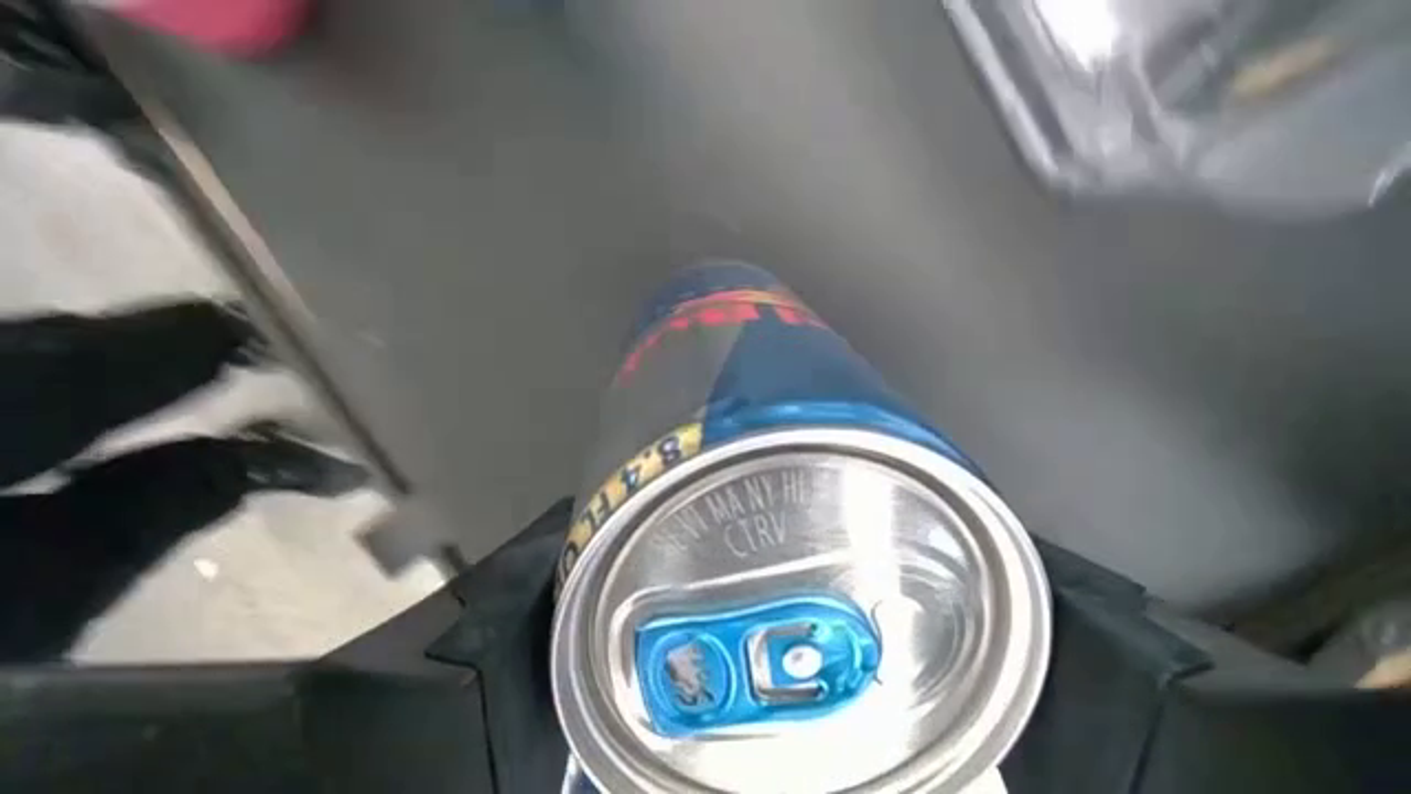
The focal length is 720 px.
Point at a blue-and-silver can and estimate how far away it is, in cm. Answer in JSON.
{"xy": [801, 620], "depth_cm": 7.4}
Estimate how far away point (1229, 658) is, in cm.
6.1
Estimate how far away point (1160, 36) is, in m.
0.23
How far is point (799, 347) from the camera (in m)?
0.10
